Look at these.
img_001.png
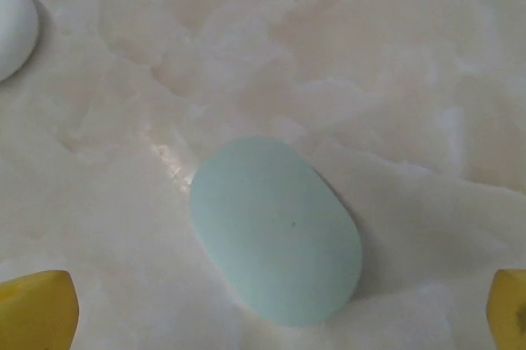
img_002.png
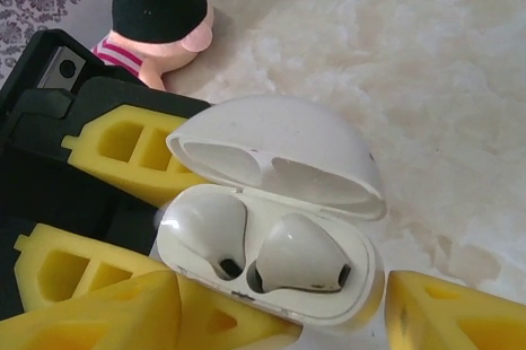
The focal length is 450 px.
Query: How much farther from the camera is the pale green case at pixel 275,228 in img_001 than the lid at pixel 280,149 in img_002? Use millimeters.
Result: 71 mm
